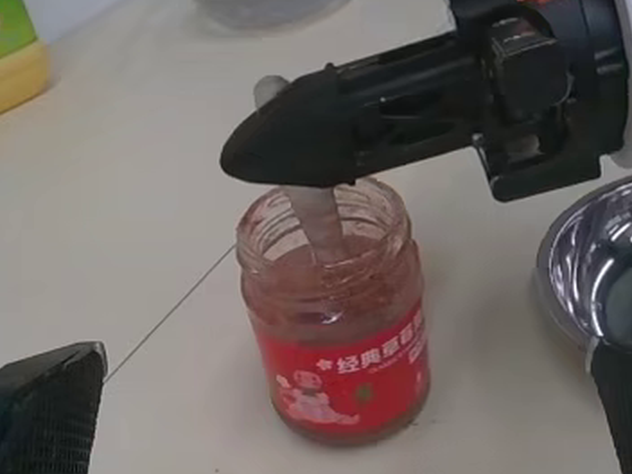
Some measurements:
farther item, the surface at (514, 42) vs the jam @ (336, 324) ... the jam @ (336, 324)
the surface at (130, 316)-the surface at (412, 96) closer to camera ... the surface at (412, 96)
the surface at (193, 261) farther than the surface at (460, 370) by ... 9.0 cm
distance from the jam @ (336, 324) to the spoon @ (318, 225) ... 3.0 cm
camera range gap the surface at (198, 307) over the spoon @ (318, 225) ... 10.8 cm
